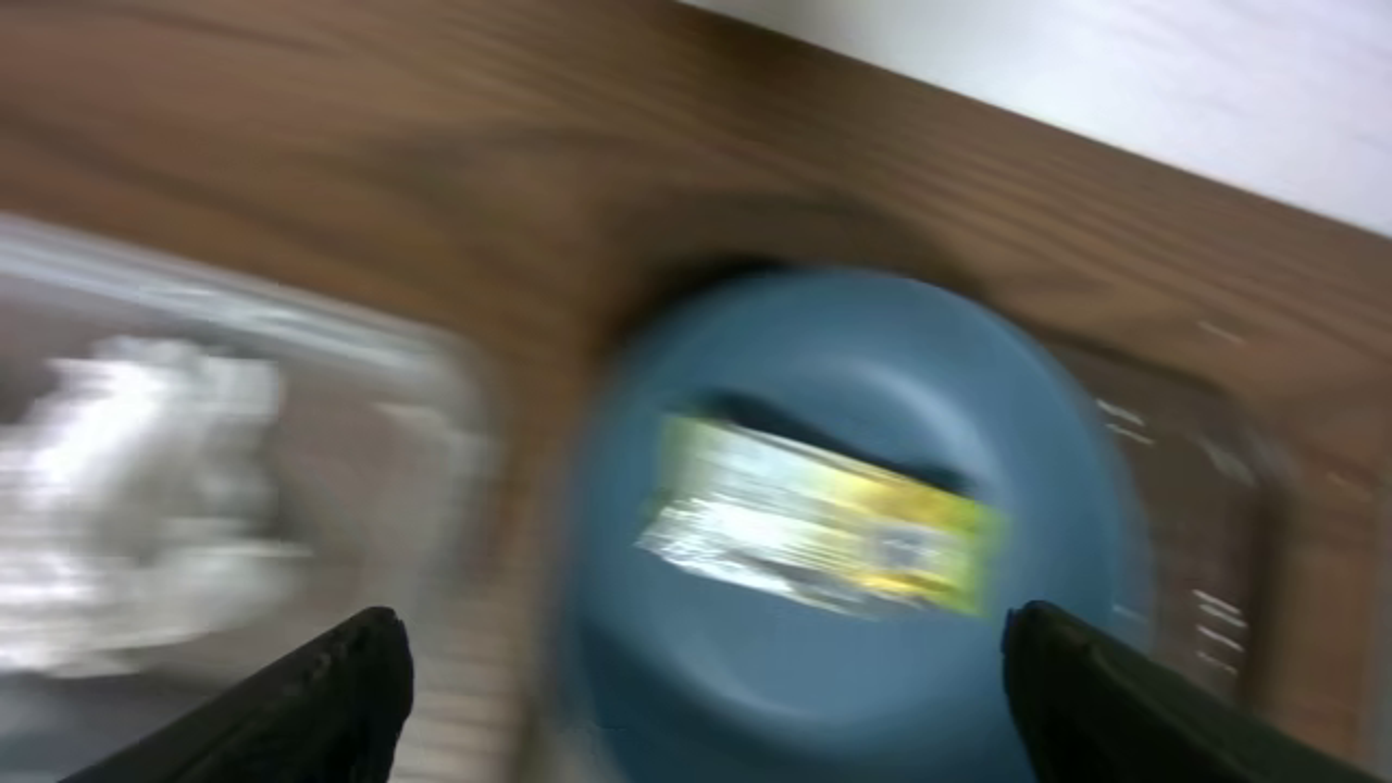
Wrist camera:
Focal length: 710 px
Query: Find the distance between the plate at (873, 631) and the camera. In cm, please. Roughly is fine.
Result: 28 centimeters
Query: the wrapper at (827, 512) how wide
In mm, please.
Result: 61 millimeters
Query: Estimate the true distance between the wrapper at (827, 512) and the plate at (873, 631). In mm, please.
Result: 60 millimeters
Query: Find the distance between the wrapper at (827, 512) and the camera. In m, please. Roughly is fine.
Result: 0.25 meters
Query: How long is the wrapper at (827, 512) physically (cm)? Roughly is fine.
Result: 13 centimeters
